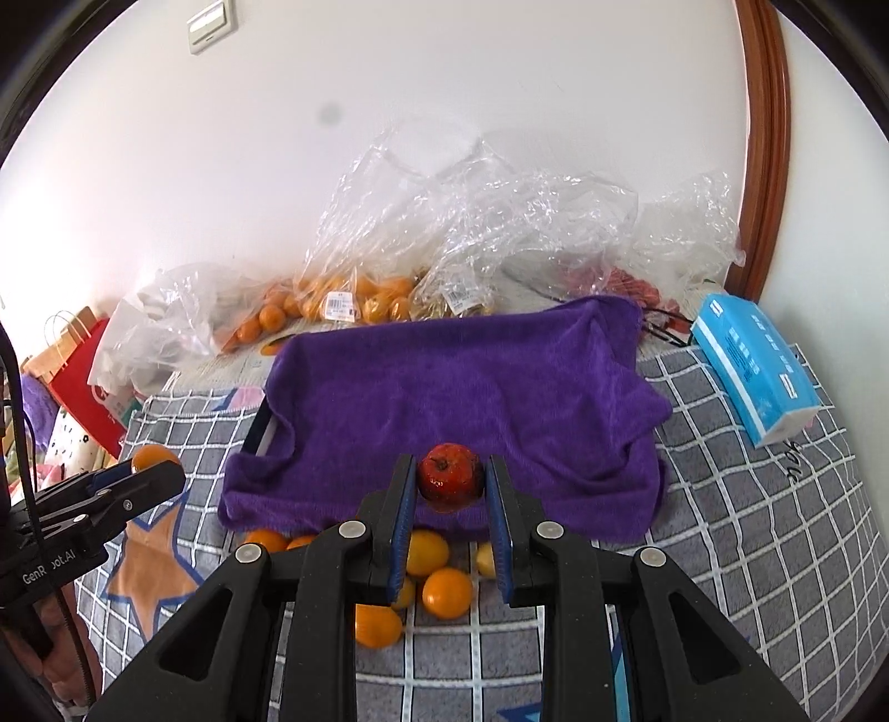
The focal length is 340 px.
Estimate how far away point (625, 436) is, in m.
0.226
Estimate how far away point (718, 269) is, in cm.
36.5
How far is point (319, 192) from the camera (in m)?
0.402
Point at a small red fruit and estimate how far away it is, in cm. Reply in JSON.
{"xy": [450, 472], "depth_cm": 11.0}
